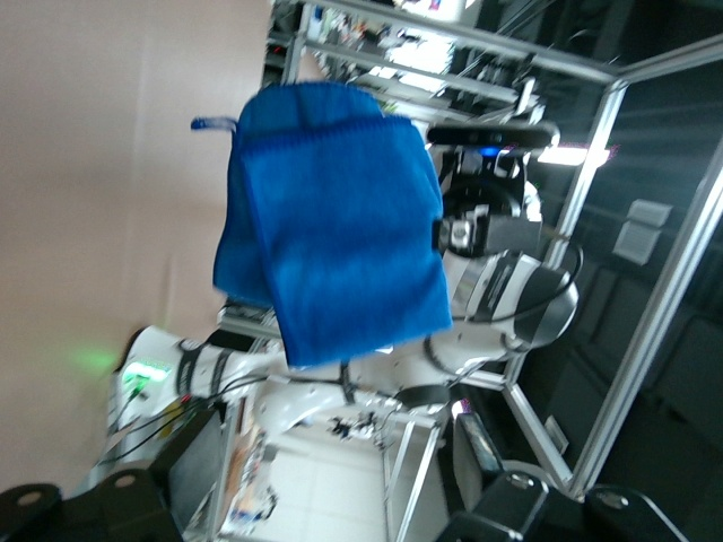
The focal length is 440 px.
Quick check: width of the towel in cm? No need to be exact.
13
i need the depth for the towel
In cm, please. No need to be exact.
25
